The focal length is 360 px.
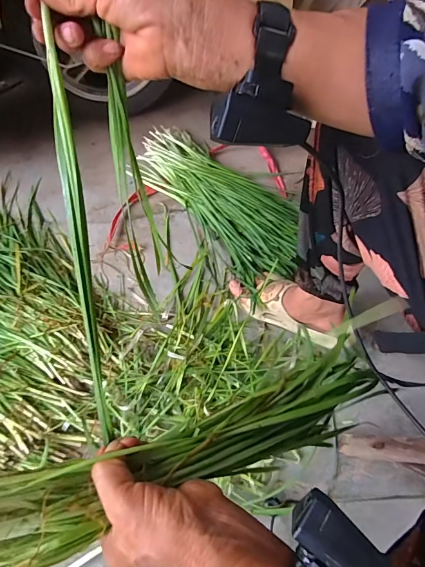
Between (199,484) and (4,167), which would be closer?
(199,484)

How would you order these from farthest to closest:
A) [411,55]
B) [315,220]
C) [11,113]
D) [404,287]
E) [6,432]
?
[11,113] → [6,432] → [315,220] → [404,287] → [411,55]

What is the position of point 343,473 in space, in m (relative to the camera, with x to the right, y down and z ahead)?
(0.236, 0.342, 0.657)

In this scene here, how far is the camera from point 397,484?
649 mm

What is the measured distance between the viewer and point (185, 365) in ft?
2.256

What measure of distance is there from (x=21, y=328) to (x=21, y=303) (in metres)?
0.047

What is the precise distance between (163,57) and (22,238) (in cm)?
65.6

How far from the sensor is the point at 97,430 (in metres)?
0.650

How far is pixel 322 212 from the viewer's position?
433 mm

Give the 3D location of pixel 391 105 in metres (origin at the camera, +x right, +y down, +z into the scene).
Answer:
(0.130, -0.129, 0.265)

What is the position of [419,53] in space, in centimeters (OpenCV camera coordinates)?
(13.6, -15.2, 24.0)

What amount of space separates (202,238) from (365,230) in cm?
46.0

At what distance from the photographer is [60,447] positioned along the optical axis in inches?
25.60

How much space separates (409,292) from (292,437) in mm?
204

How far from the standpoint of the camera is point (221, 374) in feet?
2.282

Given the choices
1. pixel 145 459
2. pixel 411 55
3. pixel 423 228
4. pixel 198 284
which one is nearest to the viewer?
pixel 411 55

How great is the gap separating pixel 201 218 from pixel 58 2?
0.571 m

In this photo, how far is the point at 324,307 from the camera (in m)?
0.637

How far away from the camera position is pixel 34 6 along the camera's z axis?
10.34 inches

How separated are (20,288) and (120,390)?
29.1 centimetres

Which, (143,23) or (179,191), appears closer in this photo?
(143,23)

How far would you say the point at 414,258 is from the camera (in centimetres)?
36.7

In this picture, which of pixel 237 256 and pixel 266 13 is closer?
pixel 266 13
